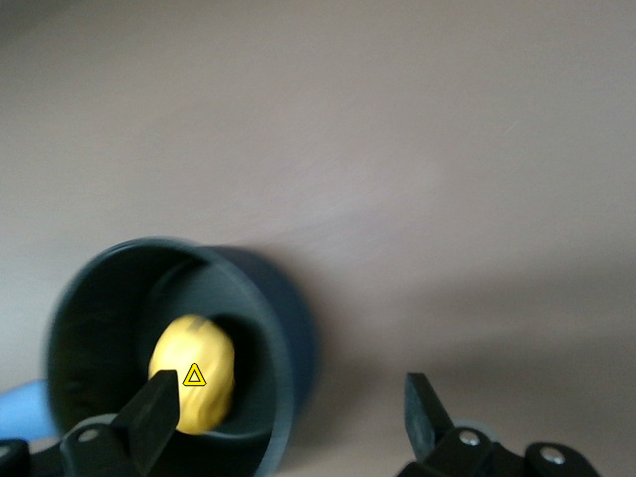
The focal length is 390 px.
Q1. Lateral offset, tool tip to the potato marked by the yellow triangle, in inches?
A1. left 2.9 in

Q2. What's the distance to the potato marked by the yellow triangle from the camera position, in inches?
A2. roughly 10.3 in

